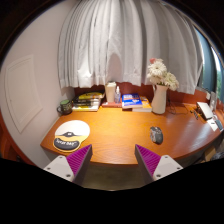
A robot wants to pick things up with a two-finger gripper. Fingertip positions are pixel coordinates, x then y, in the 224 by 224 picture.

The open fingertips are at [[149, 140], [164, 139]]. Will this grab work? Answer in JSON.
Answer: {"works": true}

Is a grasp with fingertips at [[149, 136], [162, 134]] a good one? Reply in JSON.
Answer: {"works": true}

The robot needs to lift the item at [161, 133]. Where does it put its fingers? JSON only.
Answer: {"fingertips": [[149, 136], [163, 137]]}

